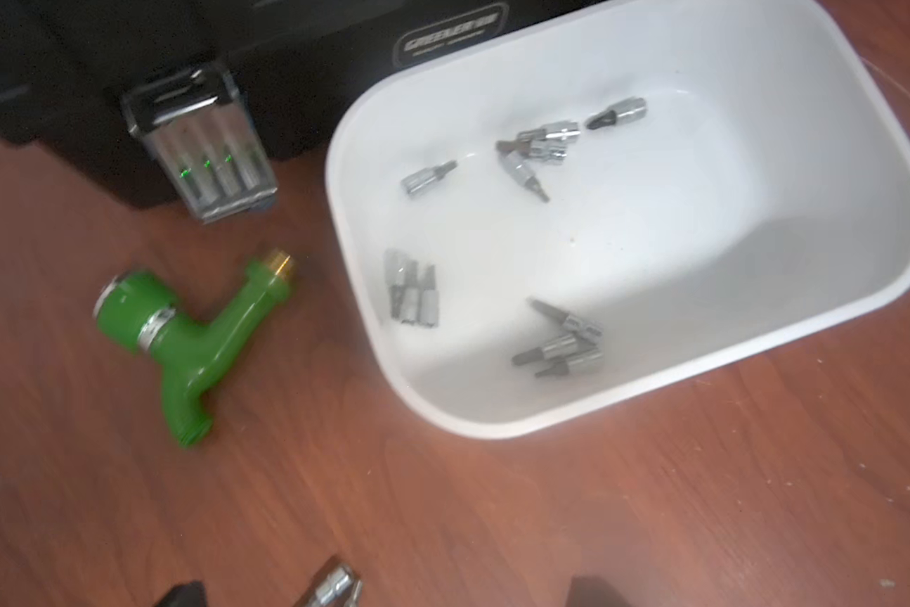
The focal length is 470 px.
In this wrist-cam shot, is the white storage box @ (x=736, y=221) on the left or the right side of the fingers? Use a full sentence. From the hand's current position, the white storage box is to the right.
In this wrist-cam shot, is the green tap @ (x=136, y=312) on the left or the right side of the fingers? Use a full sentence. From the hand's current position, the green tap is to the left.
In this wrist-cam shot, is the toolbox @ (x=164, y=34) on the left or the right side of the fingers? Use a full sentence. From the hand's current position, the toolbox @ (x=164, y=34) is to the left.
